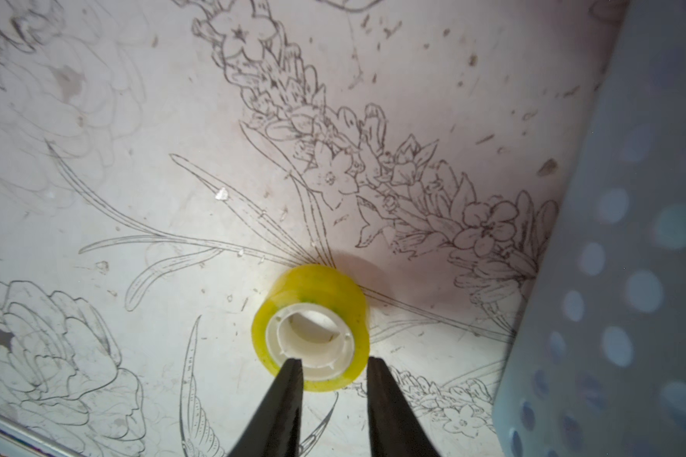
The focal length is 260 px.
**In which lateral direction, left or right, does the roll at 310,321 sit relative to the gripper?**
I'm going with left.

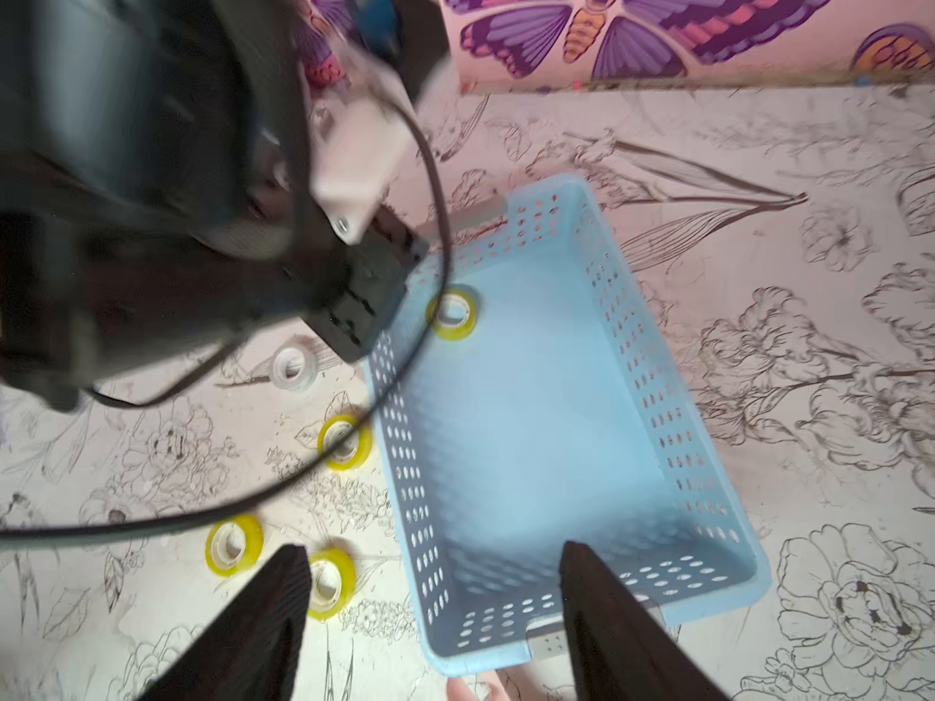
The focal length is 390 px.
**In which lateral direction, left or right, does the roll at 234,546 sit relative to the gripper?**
I'm going with left.

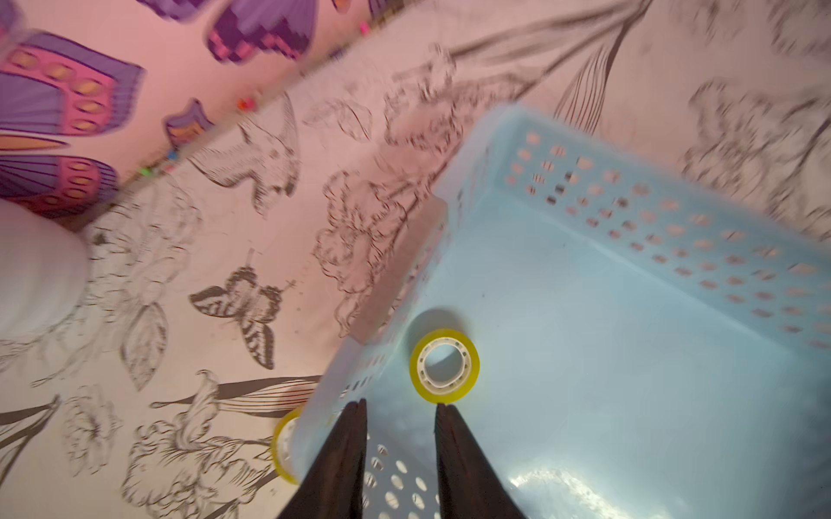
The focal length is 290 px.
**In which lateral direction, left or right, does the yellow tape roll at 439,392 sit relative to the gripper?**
I'm going with right.

